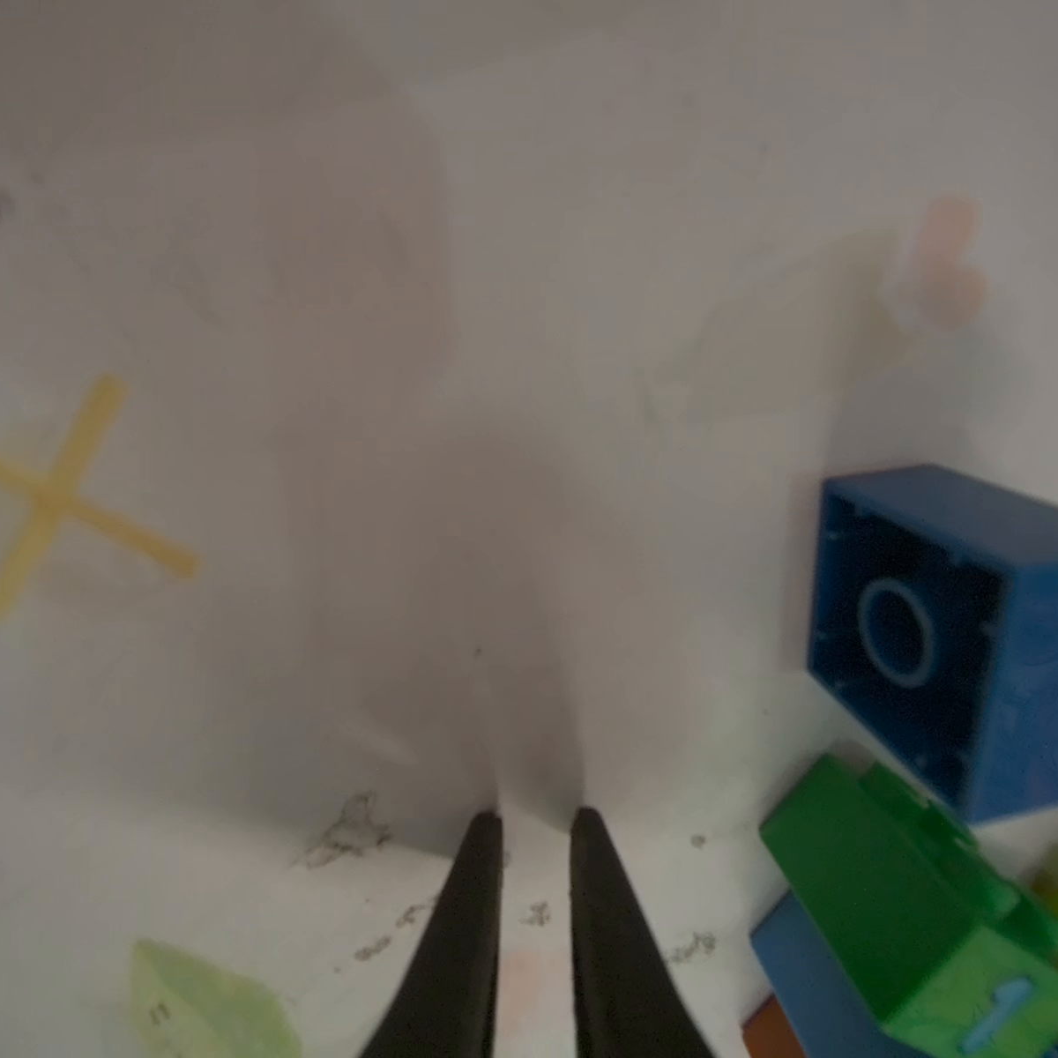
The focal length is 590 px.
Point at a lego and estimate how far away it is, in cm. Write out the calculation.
Pixel: (979, 597)
Opposite edges: (921, 779), (1004, 489)
Size in pixels = sqrt((1004 - 921)**2 + (779 - 489)**2) = 302 px
Actual size ~ 3.9 cm
Depth = focal length * actual size / size in pixels = 590 * 3.9 / 302 = 7.6 cm
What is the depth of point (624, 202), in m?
0.07
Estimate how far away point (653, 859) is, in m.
0.11
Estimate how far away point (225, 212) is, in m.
0.07
